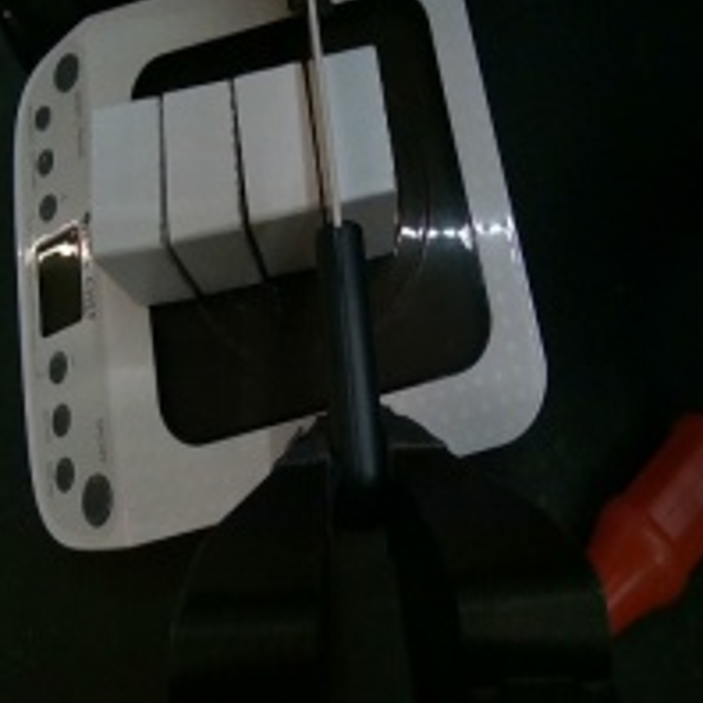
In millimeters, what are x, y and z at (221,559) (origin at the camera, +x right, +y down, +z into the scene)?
(-19, 23, 81)

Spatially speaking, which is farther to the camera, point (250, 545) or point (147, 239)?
point (147, 239)

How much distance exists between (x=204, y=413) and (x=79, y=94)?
0.108 metres

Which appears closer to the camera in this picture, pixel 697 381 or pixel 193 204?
pixel 193 204

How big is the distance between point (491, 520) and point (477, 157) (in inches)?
5.17

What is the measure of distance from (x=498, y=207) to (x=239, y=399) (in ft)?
0.334

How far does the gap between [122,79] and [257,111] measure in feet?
0.242

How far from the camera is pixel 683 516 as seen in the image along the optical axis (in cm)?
18.3

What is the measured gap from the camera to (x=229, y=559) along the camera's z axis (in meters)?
0.081

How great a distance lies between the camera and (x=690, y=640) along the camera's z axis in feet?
0.635

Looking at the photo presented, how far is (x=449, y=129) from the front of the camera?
0.673 feet

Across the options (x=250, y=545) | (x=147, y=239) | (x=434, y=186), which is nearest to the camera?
(x=250, y=545)

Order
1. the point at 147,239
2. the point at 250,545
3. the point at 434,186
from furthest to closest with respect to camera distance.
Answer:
the point at 434,186 → the point at 147,239 → the point at 250,545

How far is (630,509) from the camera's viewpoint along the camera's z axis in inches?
7.35

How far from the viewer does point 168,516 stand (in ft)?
0.583

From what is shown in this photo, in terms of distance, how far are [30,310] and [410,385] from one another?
141 mm

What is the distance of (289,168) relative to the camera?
166mm

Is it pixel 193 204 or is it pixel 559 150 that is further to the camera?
pixel 559 150

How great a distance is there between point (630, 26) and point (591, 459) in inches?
5.61

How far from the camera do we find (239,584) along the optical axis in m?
0.076

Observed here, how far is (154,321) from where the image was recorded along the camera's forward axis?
19.4cm

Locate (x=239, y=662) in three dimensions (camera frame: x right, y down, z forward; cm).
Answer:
(-1.4, 3.0, 7.0)

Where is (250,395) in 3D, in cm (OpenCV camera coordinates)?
(-3.4, 1.1, 18.9)
